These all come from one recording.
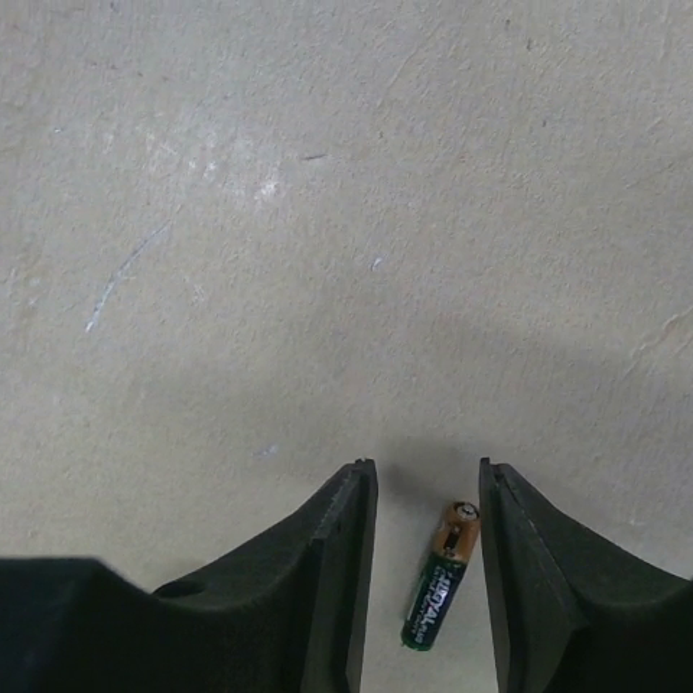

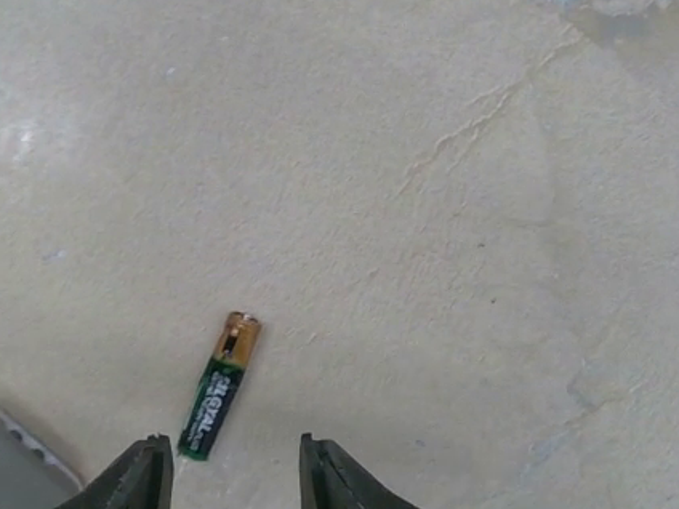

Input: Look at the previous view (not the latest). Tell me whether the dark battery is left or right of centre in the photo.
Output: right
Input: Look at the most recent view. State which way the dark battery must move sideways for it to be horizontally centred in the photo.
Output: right
